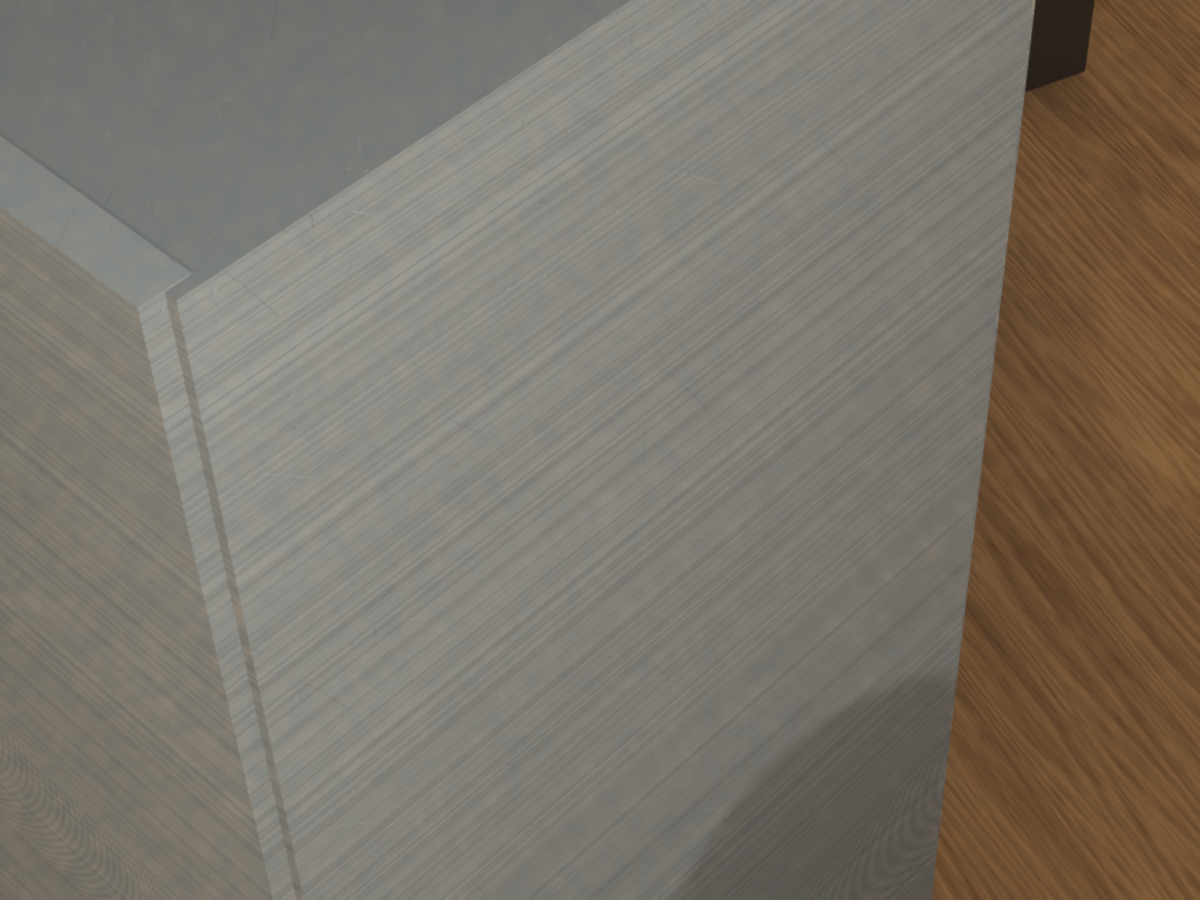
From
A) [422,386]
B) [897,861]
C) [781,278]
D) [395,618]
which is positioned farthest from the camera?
[897,861]

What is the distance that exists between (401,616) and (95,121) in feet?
0.479

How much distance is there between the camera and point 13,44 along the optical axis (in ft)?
1.777

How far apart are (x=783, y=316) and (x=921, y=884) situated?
385 mm

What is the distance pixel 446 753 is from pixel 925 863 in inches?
14.63

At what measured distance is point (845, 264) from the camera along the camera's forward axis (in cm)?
67.9

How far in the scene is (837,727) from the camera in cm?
84.1

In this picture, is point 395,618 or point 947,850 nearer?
point 395,618

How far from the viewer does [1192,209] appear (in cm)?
243.1

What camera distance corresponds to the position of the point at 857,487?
2.482 ft

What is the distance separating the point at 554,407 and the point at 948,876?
138.8 cm

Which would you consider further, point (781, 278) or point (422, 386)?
point (781, 278)

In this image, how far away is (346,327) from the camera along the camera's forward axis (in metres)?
0.530

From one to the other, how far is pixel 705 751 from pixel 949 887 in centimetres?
119.4

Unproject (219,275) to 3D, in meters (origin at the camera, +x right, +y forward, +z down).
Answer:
(-0.074, 0.491, -0.034)

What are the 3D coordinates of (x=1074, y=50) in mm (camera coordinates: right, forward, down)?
(477, 2544, -402)

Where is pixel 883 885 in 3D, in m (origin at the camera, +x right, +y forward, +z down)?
(0.107, 0.953, 0.164)

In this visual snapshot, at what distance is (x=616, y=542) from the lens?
664 millimetres

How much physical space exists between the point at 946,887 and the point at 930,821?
0.991m

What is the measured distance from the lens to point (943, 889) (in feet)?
6.290

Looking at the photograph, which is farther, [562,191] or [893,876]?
[893,876]

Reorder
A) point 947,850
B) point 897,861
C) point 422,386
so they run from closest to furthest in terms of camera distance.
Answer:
point 422,386 < point 897,861 < point 947,850

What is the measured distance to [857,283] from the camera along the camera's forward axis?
0.690 m
